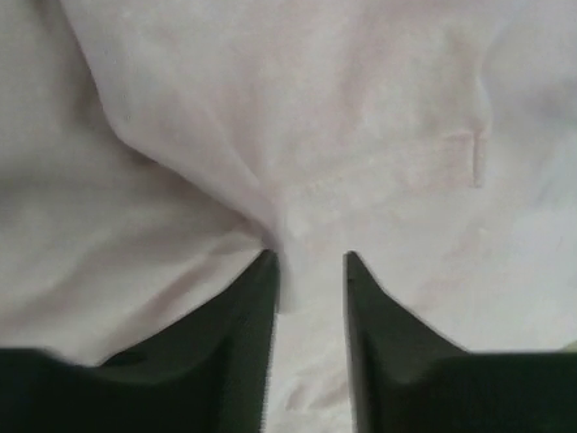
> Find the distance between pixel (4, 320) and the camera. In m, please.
0.175
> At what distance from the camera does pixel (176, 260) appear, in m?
0.197
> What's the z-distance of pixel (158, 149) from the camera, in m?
0.171
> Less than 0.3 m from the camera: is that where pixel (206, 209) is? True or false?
true
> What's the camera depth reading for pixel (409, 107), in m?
0.220
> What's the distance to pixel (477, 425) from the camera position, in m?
0.030
